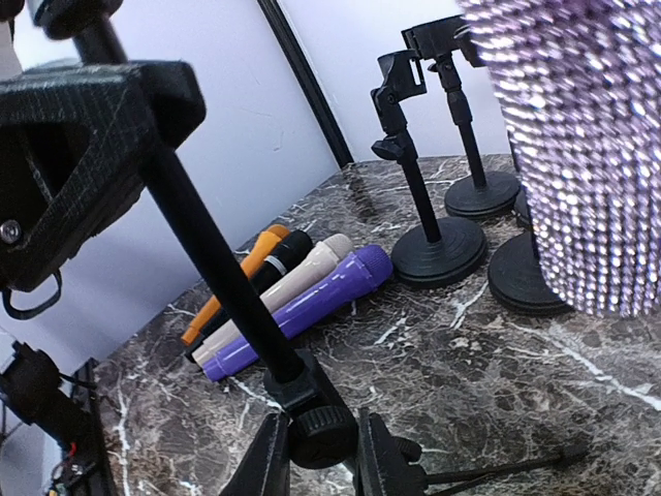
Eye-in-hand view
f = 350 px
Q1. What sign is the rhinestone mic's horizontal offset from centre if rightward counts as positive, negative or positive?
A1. positive

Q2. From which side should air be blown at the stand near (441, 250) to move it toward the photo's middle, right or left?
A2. right

